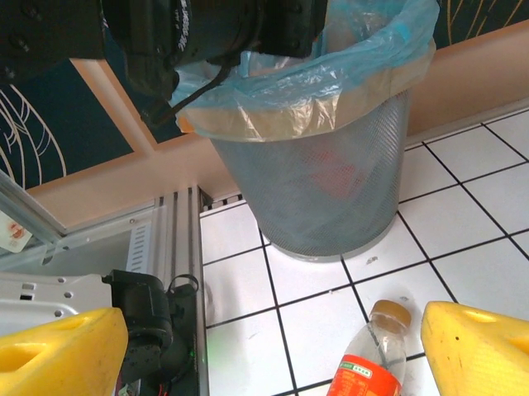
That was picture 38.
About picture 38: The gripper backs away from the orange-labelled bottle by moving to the left.
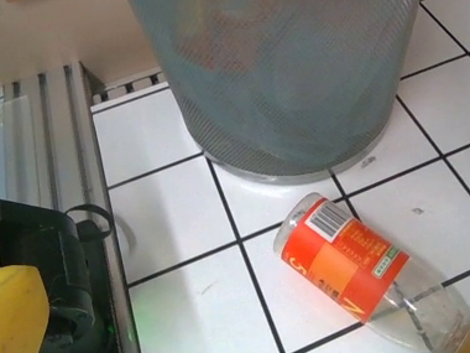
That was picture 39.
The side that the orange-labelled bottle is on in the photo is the right.
